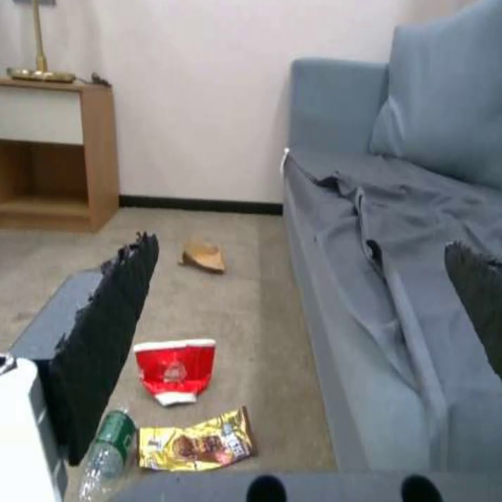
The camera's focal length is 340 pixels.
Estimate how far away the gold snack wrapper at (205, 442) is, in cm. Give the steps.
Actual span ≈ 20.7 cm
Opposite edges: (139, 456), (251, 433)
Span in pixels = √((251 - 139)² + (456 - 433)²) = 114 px
Distance from the camera = focal length · actual span / span in pixels = 340 · 20.7 / 114 = 61.7 cm
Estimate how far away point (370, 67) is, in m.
1.506
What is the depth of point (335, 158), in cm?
122.8
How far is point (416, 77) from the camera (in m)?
1.283
